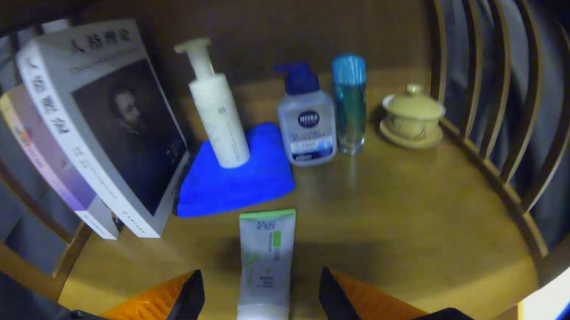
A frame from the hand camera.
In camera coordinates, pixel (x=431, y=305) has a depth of 12.7 cm.
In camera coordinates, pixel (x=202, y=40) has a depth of 20.8 cm.
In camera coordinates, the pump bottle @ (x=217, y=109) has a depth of 25.0 cm.
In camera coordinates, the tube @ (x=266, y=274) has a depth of 16.6 cm.
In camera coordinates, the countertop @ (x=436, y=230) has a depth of 18.5 cm.
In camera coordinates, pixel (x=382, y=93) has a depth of 34.1 cm.
